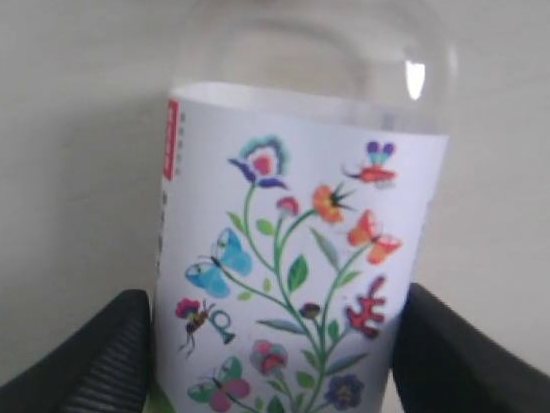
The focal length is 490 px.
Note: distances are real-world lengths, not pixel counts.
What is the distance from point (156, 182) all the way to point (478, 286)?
0.408 feet

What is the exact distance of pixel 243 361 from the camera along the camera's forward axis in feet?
0.28

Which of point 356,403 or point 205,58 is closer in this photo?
point 356,403

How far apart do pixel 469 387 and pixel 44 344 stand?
0.593ft

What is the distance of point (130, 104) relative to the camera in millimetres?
174

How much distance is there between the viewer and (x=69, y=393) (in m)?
0.08

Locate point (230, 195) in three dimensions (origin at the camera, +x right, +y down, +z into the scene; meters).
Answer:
(-0.008, -0.002, 0.092)

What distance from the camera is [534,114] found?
0.536ft

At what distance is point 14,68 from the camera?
173 mm

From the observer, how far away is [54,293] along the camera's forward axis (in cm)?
20.0

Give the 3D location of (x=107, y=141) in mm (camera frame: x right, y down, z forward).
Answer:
(-61, -24, 179)

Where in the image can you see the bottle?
[296, 166]

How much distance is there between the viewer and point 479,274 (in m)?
0.18

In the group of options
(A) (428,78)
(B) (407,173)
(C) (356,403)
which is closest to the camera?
(C) (356,403)

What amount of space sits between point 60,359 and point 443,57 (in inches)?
5.46

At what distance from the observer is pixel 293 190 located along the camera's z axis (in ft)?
0.29

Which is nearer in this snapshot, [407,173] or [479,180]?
[407,173]

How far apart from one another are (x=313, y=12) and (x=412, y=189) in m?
0.09
